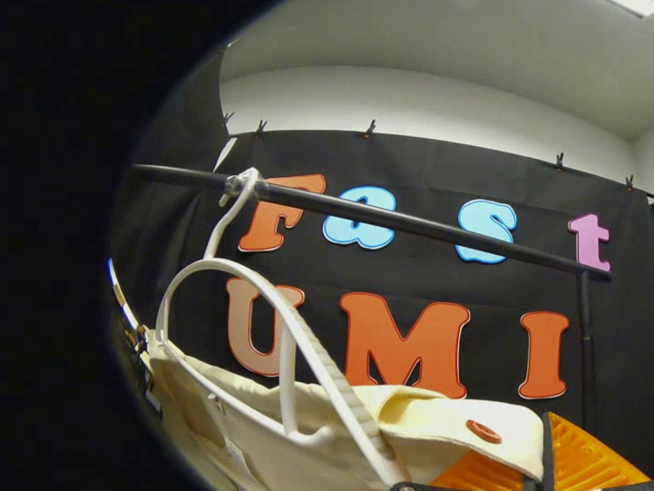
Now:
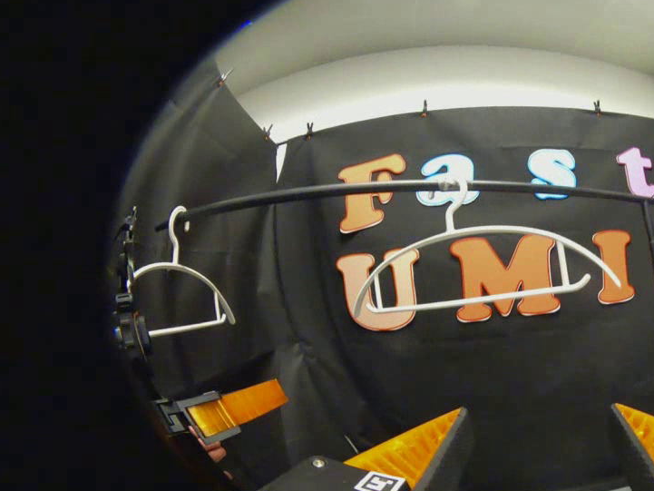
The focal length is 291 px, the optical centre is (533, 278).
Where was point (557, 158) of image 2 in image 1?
[496, 213]
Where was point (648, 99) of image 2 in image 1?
[619, 165]
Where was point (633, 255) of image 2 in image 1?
[568, 345]
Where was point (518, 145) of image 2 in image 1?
[454, 190]
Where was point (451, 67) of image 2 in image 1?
[425, 99]
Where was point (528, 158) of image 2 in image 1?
[461, 207]
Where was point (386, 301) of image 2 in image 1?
[261, 344]
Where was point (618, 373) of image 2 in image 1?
hidden
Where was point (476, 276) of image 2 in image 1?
[365, 340]
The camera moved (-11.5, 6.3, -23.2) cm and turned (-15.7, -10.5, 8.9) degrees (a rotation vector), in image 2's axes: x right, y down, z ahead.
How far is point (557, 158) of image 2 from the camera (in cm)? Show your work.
In image 1: (496, 213)
Lens distortion: too large to triangulate
Estimated depth ≈ 112.2 cm
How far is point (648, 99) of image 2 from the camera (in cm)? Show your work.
In image 1: (619, 165)
Lens distortion: too large to triangulate
Estimated depth ≈ 176.4 cm
